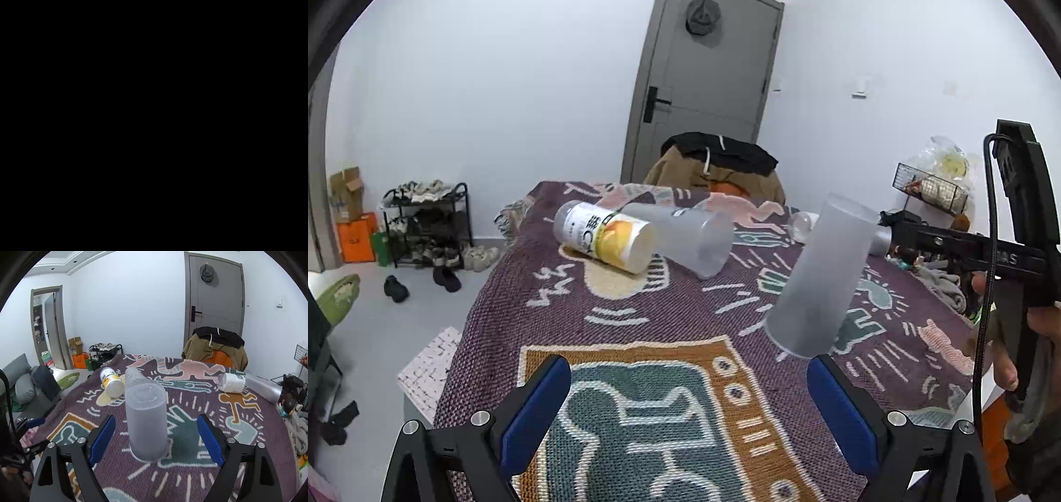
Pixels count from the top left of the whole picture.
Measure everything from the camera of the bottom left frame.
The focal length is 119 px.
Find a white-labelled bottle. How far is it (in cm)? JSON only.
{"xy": [232, 382], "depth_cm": 34.5}
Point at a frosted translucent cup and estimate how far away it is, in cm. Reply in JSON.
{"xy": [146, 421], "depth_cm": 14.2}
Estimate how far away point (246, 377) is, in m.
0.390
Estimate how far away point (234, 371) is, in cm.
46.1
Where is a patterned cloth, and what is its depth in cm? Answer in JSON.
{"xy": [192, 473], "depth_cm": 17.2}
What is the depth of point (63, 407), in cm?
29.3
